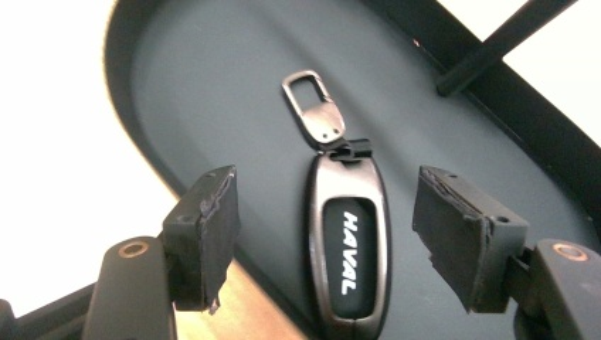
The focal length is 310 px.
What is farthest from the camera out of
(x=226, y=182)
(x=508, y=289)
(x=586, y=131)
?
(x=586, y=131)

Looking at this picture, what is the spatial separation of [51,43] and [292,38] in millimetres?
133

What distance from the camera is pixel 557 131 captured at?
0.515 ft

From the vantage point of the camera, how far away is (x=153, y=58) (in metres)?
0.170

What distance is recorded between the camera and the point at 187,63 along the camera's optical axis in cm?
17.1

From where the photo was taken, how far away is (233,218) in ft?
0.303

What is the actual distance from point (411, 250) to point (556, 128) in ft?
0.318

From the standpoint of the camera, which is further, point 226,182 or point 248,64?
point 248,64

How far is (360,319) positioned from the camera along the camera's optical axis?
135mm

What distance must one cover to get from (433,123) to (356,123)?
0.044m

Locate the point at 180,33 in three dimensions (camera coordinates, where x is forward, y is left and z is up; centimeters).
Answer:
(17.5, 6.8, 7.8)

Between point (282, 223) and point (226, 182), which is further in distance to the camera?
point (282, 223)

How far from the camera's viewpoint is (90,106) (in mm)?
163

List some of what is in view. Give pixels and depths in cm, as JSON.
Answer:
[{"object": "metal clip", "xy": [313, 108], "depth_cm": 16.9}, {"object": "black oval tray", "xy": [213, 64], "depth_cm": 17.2}, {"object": "dark car key fob", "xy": [349, 254], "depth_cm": 13.4}, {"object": "black bar", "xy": [495, 43], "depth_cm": 13.3}]

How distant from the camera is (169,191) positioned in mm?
157

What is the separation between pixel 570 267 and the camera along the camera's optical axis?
0.057 meters

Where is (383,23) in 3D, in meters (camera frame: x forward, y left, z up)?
(0.184, -0.050, 0.088)
